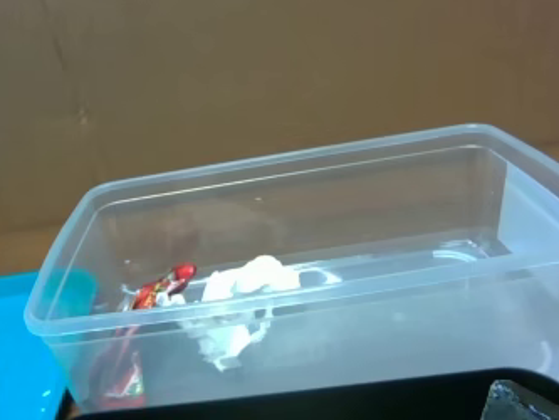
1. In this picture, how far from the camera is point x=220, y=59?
Roughly 22.5 inches.
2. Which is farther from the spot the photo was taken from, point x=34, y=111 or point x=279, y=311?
Point x=34, y=111.
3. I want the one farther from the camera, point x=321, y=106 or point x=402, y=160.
Point x=321, y=106.
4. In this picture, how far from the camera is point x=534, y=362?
Roughly 12.5 inches.
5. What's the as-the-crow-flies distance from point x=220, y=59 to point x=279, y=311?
Roughly 14.4 inches.
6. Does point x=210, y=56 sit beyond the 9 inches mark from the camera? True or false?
True.
